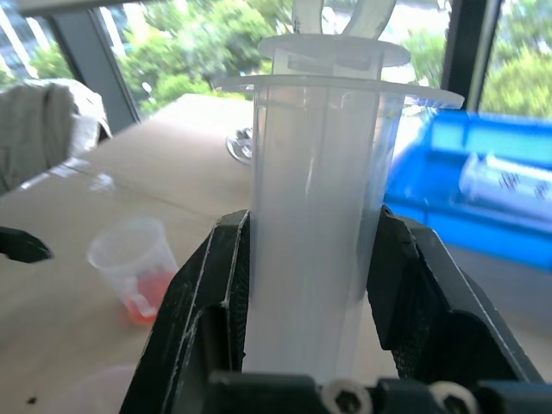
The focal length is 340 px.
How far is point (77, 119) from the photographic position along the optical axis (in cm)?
100.1

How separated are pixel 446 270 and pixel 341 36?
2.04 inches

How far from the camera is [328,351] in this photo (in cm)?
9.6

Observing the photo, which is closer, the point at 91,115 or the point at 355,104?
the point at 355,104

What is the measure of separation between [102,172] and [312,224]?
62.7cm

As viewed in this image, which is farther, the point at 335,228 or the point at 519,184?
the point at 519,184

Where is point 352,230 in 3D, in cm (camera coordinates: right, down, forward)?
(2.0, 0.6, 8.3)

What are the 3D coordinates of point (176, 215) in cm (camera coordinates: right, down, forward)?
(-12.8, 1.3, 47.4)

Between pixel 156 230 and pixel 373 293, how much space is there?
0.919ft

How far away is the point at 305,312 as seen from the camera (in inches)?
3.61

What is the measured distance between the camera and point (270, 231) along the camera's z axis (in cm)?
8.7

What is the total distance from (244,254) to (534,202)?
38.1 centimetres

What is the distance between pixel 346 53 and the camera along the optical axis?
2.89 inches

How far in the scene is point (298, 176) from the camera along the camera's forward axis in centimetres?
7.9

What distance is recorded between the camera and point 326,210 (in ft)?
0.264

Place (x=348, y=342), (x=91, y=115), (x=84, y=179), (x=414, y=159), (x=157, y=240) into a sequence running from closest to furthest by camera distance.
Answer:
(x=348, y=342) → (x=157, y=240) → (x=414, y=159) → (x=84, y=179) → (x=91, y=115)

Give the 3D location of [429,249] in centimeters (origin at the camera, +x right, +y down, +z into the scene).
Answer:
(3.3, 0.9, 7.1)

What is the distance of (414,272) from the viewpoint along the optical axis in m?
0.068

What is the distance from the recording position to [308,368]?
98mm

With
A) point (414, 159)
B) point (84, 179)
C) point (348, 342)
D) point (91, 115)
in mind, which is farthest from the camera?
point (91, 115)

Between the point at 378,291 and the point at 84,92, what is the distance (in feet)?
3.896

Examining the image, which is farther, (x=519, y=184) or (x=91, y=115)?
(x=91, y=115)

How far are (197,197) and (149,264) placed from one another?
0.655ft
